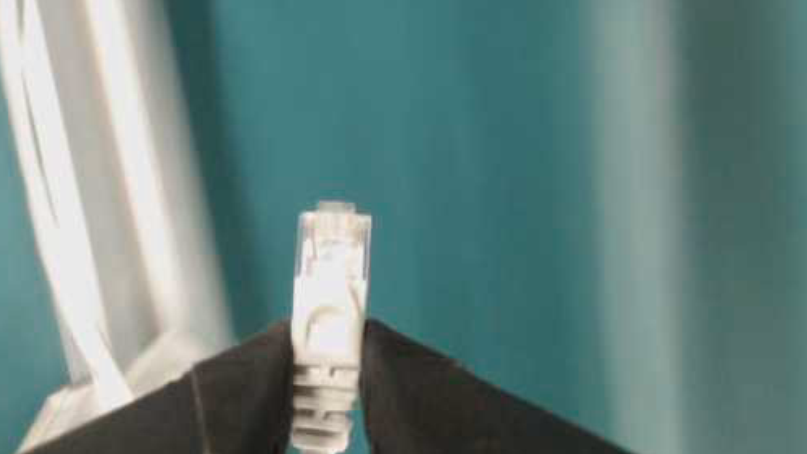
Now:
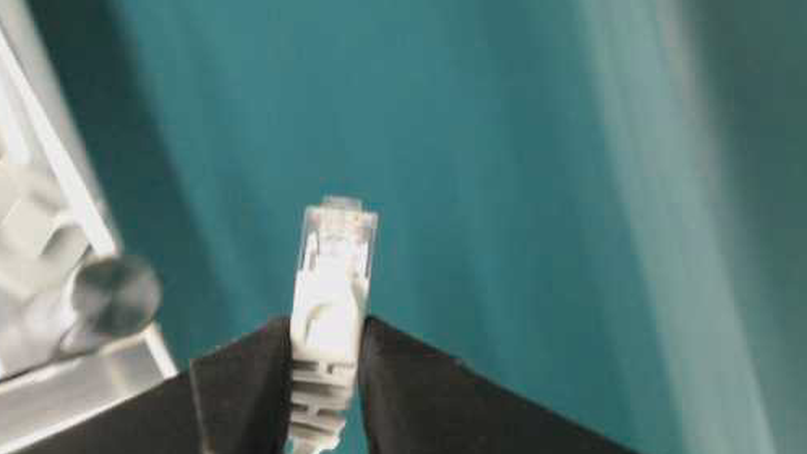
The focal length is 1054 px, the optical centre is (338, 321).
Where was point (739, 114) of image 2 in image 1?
[712, 329]
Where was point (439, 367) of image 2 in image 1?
on the gripper
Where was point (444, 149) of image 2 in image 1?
[484, 342]
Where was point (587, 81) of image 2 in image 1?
[599, 294]
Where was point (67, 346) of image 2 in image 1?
out of view
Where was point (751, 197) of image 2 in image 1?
[712, 397]
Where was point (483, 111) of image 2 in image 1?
[517, 313]
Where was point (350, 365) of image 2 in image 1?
moved
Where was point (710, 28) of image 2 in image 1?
[699, 257]
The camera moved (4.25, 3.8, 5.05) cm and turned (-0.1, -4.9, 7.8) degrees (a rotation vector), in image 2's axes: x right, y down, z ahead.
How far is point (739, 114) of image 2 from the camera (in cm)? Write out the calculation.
Match in image 1: (712, 329)
Lens distortion: small
Corrected for the turn = (712, 329) rotated by (0.1, 4.9, -7.8) degrees = (814, 269)
Shift in y = 269 - 114 = 155 px
Pixels from centre = 269 - 321 = -52 px
Depth = (focal length * move down - pixels from centre * move ahead) / shift = (1054 * 3.8 - (-52) * 5.05) / 155 = (4005.2 - (-262.6)) / 155 = 4267.8 / 155 = 27.5 cm
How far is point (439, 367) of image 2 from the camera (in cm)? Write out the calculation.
Match in image 1: it moves with the camera, so can't triangulate
Estimated depth: about 12.2 cm
